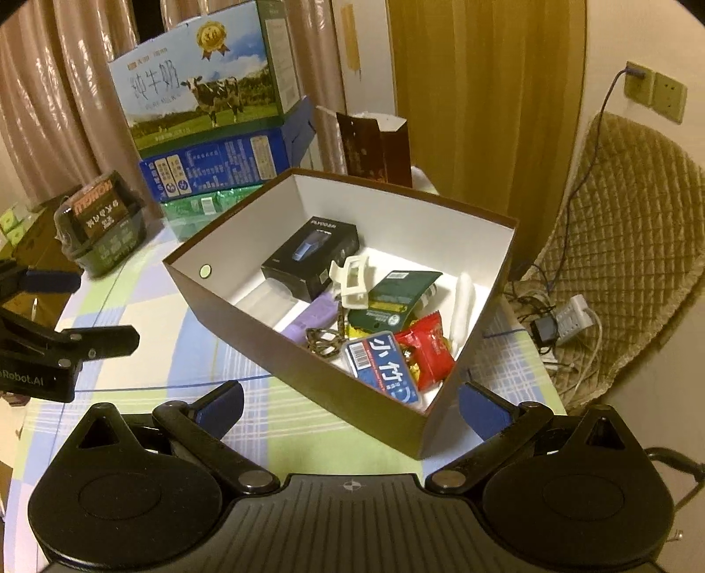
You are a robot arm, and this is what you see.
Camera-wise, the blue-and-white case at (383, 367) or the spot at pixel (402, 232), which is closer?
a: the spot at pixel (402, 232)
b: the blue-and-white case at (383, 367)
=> b
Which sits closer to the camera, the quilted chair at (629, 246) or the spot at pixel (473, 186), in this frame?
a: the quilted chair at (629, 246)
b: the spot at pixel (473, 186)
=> a
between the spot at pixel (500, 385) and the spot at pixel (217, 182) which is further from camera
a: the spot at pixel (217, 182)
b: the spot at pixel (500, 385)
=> a
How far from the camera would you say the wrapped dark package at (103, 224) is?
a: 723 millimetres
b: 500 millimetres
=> b
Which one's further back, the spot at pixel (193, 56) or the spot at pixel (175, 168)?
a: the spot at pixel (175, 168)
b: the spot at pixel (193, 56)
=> a
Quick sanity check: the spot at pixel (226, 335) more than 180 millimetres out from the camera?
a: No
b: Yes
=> b
